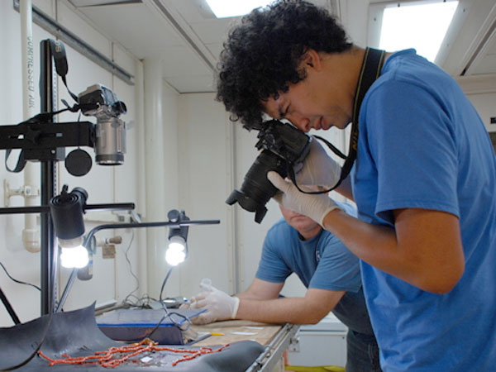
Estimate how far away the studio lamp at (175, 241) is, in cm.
172.3
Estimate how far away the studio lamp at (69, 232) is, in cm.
109.7
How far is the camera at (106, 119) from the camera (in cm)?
114.6
